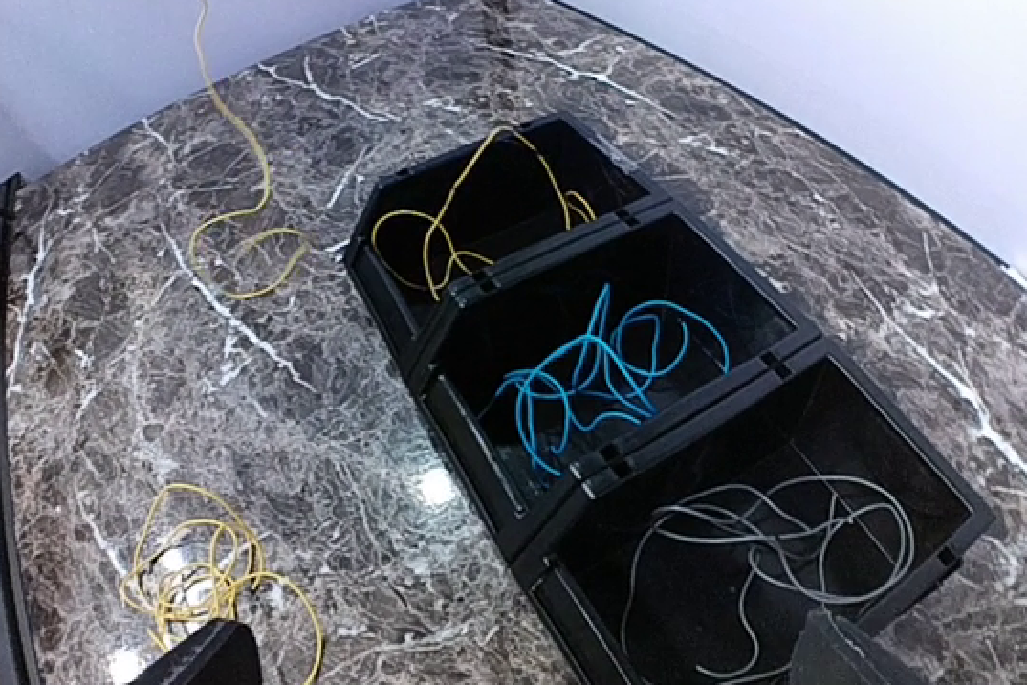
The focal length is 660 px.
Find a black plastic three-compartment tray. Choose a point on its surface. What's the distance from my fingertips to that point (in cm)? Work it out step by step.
Where the fingertips would meet: pixel (525, 665), depth ≈ 9.4 cm
Black plastic three-compartment tray: pixel (794, 408), depth ≈ 30.3 cm
Ahead = object depth - fingertip depth = 30.3 - 9.4 = 20.9 cm
Right of the fingertips ≈ 13.3 cm
Down from the fingertips ≈ -1.5 cm
Straight-line distance = sqrt(ahead^2 + right^2 + down^2) = sqrt(20.9^2 + 13.3^2 + (-1.5)^2) = 24.8 cm
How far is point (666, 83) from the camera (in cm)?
60.0
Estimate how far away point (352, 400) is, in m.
0.390
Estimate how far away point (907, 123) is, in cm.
46.7
